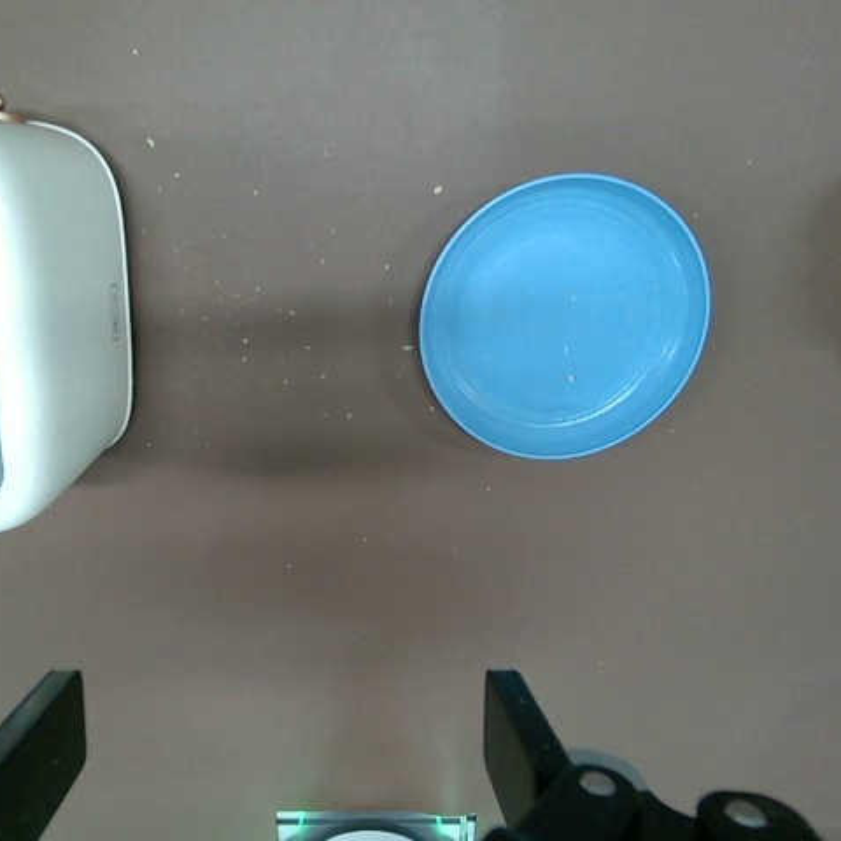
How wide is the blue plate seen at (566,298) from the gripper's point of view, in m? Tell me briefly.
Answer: The real-world width of the blue plate seen at (566,298) is close to 0.198 meters.
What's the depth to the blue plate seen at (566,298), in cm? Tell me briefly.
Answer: The range from the camera to the blue plate seen at (566,298) is 47.9 centimeters.
